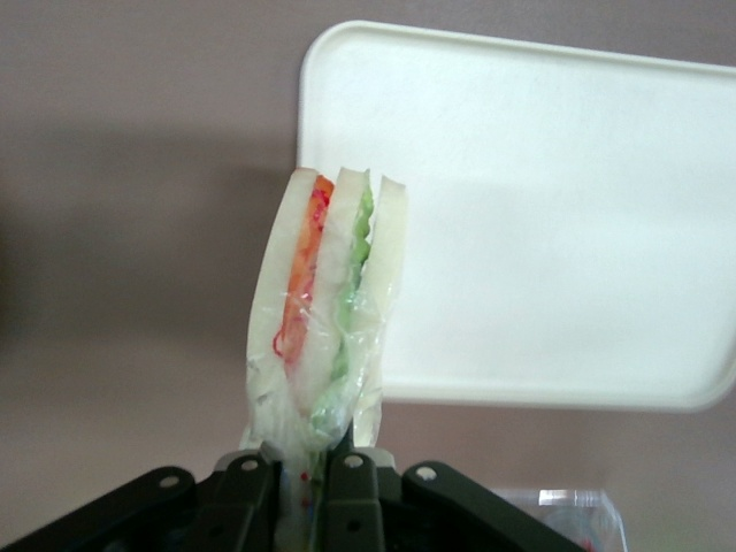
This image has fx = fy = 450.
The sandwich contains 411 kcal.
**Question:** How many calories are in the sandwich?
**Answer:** 411 kcal

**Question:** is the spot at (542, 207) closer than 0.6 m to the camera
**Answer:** Yes

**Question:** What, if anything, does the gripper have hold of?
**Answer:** The gripper is holding a sandwich in clear plastic wrap.

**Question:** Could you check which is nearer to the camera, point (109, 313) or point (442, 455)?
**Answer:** Point (109, 313)

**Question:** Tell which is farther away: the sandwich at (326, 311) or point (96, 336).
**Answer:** Point (96, 336)

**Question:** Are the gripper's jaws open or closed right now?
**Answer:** The gripper is closed on the item between its jaws.

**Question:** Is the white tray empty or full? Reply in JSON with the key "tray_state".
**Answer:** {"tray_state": "empty"}

